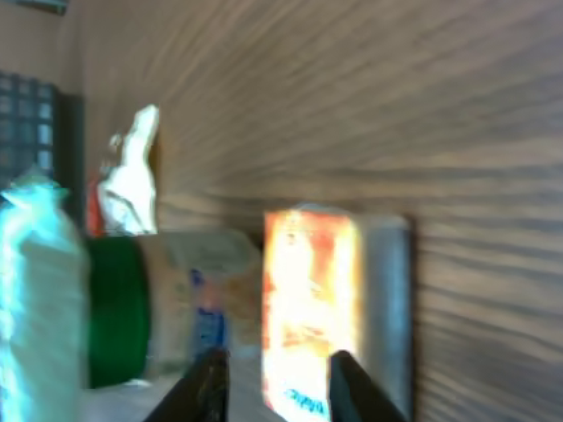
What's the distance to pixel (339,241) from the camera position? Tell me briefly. 129 millimetres.
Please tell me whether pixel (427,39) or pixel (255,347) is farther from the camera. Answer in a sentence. Pixel (255,347), it's more distant.
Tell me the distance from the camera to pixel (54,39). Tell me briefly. 923 millimetres from the camera.
